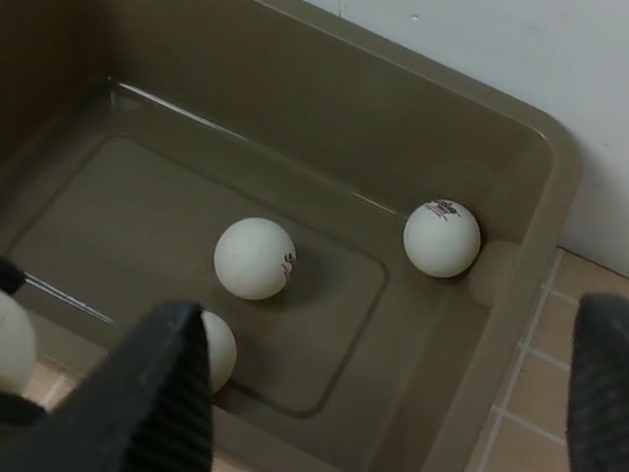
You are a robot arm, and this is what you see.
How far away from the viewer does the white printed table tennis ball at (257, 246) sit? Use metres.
0.502 m
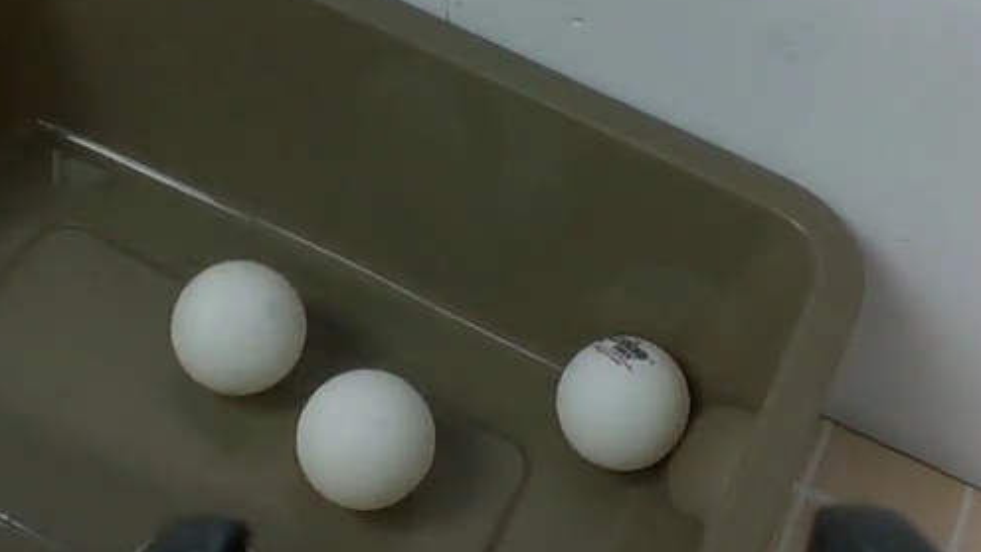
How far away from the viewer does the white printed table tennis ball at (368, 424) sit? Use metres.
0.503 m
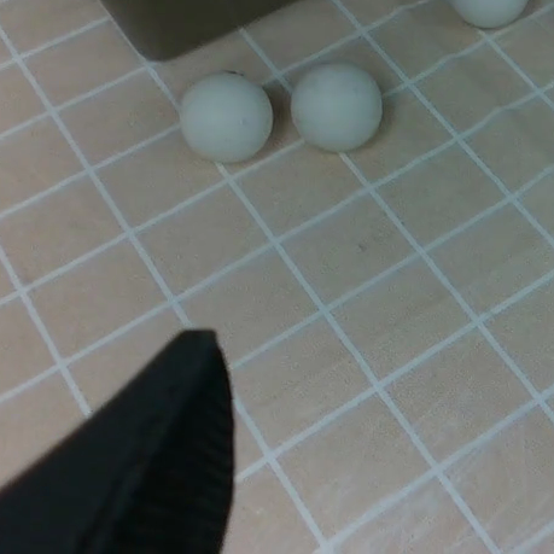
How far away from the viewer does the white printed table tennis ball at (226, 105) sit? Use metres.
0.458 m
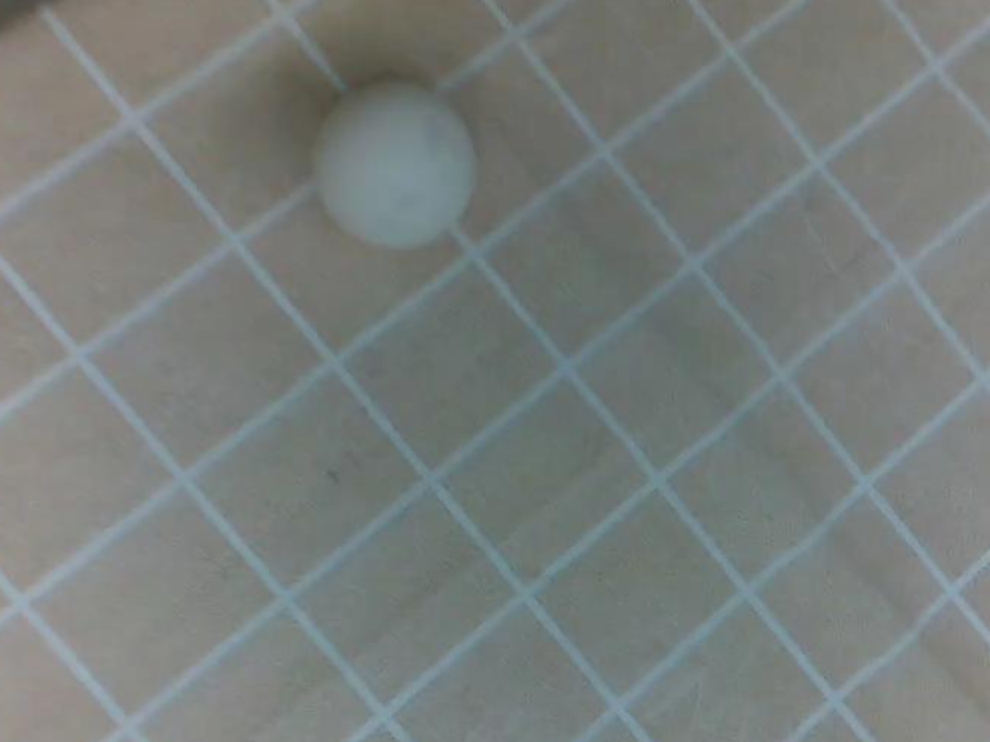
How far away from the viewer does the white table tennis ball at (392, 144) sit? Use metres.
0.318 m
